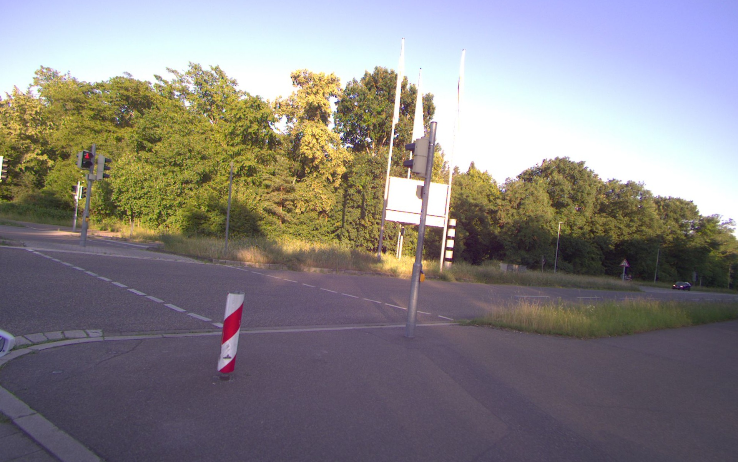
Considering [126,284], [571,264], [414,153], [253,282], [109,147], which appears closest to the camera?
[414,153]

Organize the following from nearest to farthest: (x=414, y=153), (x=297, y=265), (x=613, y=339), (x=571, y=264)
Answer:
(x=414, y=153) < (x=613, y=339) < (x=297, y=265) < (x=571, y=264)

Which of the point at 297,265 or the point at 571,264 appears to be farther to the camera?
the point at 571,264

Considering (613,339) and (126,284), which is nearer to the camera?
(126,284)

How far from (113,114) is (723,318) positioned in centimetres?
5122

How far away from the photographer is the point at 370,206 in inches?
1568

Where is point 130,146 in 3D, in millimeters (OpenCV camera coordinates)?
(-22035, -8398, 34770)

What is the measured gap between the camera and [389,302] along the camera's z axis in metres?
10.1

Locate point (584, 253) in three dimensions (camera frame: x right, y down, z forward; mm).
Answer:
(37657, 2020, 66795)

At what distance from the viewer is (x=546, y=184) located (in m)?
68.4

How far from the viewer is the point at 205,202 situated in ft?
115

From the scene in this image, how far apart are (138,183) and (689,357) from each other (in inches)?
1429

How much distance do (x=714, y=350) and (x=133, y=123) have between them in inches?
1875

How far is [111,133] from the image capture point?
41.6 metres

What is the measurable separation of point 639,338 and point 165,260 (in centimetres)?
1362

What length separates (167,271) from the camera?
10.1 metres

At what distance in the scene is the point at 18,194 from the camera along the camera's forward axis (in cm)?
4320

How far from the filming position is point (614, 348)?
7344mm

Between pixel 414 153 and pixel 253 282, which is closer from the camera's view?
pixel 414 153

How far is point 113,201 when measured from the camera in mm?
32394

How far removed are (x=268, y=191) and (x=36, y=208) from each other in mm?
19559

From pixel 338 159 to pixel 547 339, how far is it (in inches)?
1414

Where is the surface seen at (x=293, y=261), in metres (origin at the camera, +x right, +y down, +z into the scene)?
(-2.96, 0.74, 14.42)
